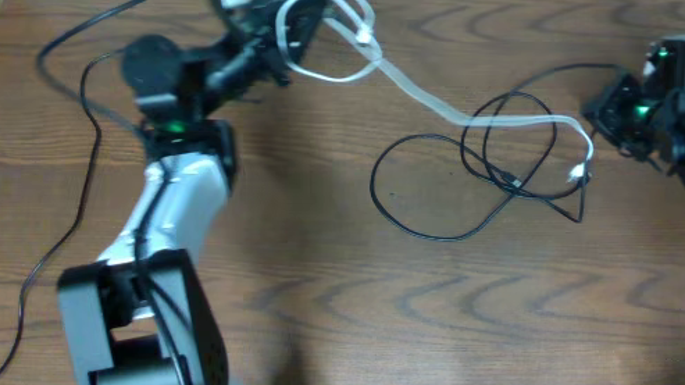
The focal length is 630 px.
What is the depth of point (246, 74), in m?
0.672
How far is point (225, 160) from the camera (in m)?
0.656
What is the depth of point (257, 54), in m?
0.642
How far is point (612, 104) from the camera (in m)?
0.751
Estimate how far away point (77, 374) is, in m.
0.457
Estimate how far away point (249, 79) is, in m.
0.680
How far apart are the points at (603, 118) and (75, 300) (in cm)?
57.7
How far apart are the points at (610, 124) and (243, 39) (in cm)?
42.8
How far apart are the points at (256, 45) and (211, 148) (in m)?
0.112
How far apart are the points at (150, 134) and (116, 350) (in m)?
0.263
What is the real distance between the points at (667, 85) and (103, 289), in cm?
57.0
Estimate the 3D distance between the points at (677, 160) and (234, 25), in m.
0.472
